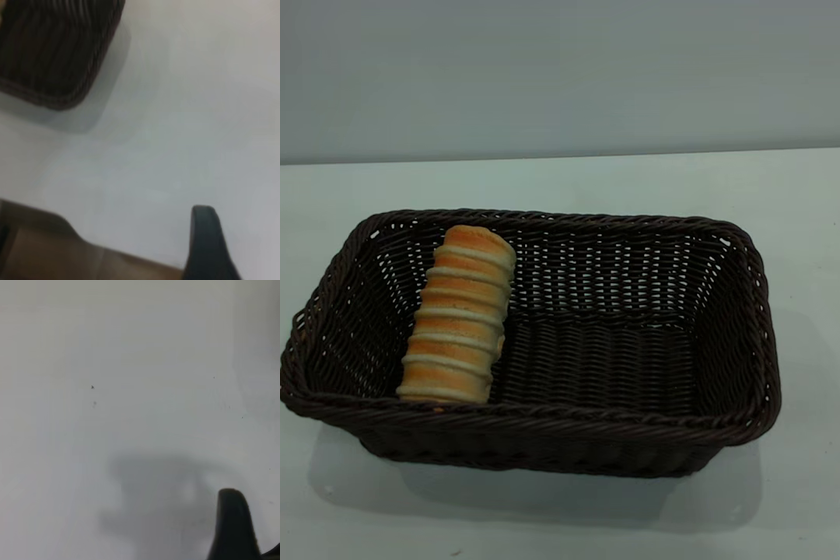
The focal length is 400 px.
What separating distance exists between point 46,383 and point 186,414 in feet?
0.596

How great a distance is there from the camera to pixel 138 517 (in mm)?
500

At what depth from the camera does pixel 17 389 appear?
1.733 ft

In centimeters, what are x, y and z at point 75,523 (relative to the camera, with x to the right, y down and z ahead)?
(-7.9, 12.9, 50.8)

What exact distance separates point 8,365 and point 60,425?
0.337ft

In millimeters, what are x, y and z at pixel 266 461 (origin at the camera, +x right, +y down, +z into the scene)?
(155, 51, 488)

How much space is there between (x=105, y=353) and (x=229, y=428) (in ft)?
0.599

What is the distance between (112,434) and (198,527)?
0.157 metres

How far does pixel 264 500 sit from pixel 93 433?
226mm

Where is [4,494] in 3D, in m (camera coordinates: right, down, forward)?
(-0.167, 0.093, 0.520)

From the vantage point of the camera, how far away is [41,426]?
1.711 ft

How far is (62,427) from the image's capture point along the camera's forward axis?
519 mm

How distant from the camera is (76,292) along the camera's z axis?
20.80 inches

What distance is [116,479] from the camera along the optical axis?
506 mm

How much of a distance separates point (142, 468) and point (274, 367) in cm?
20.7

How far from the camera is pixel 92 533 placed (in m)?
0.505

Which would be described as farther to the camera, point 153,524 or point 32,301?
point 32,301

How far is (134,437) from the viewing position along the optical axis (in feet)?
1.666

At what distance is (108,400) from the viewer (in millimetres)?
515

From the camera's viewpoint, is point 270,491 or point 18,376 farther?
point 18,376
